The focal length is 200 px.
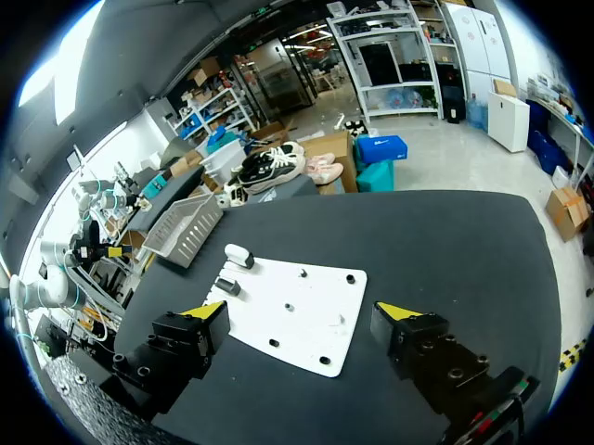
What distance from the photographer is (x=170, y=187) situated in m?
1.451

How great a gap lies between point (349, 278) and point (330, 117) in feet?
11.878

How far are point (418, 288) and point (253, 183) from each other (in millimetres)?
734

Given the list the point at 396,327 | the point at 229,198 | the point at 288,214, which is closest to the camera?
the point at 396,327

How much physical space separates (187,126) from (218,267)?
4.976 meters

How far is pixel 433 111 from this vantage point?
190.7 centimetres

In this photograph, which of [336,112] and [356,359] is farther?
[336,112]

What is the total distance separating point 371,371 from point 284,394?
4.77 inches

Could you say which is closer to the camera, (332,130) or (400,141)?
(400,141)

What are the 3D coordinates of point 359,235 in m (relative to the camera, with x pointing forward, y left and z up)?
(0.332, -0.102, -0.006)

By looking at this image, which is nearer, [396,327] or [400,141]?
[396,327]

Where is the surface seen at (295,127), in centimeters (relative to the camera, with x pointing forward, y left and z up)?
(344.5, 10.7, 206.8)

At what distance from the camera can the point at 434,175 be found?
132.7 cm

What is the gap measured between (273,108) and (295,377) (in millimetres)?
4346

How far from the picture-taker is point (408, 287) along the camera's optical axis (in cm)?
23.6

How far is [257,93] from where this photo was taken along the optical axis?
9.787 feet

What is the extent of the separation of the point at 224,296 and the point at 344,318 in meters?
0.238

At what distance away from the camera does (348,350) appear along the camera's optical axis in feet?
0.702

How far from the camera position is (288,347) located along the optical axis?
241mm

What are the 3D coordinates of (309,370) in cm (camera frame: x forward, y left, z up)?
(20.8, -1.1, -17.8)

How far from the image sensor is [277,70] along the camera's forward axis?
142.69 inches

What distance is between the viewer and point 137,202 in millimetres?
1206

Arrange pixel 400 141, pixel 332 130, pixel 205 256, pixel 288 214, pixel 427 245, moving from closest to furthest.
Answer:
pixel 427 245 → pixel 288 214 → pixel 205 256 → pixel 400 141 → pixel 332 130
